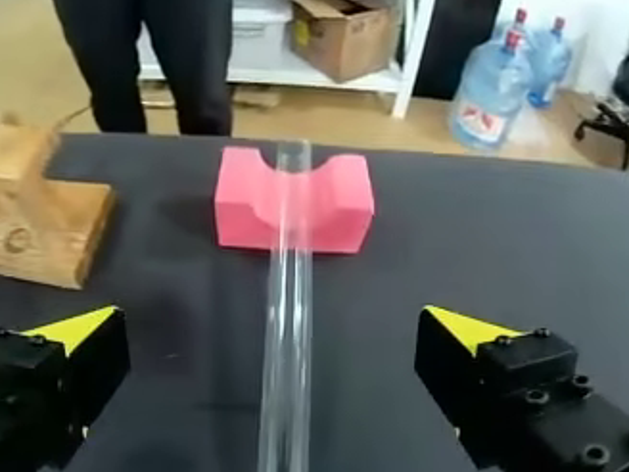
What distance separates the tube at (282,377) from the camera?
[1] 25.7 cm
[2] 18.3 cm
2

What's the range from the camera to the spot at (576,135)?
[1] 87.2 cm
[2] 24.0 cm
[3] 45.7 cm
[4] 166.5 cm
4

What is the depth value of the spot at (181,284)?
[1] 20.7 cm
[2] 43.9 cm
1

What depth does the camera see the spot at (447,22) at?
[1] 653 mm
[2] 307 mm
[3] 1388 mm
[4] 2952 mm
3

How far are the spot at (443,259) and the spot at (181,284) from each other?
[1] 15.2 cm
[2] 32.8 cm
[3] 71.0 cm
1

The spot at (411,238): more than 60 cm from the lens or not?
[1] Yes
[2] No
2

